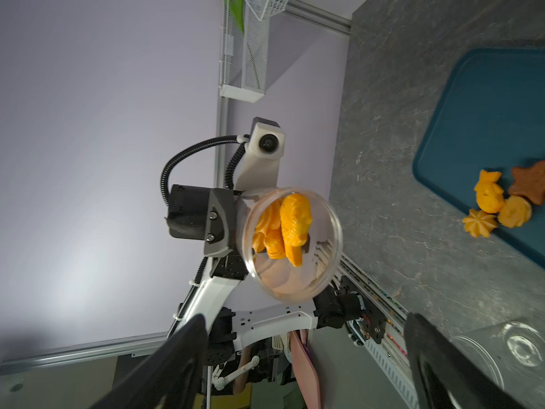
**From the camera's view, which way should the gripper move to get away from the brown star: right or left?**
Left.

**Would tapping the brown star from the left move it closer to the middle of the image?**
No.

